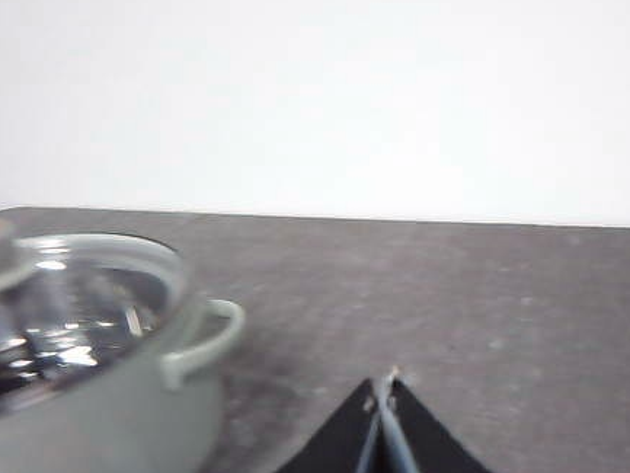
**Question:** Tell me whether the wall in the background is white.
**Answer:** Yes, it's white.

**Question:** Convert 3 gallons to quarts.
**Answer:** 12 quarts

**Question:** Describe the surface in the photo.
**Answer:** A dark, greyish-brown tabletop

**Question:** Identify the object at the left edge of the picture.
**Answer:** It is a pale grey-green cooking pot with a side handle and a glass lid.

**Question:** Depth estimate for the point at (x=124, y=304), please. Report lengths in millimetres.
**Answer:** 504 millimetres

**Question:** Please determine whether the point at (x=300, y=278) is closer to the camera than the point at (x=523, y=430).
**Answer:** no

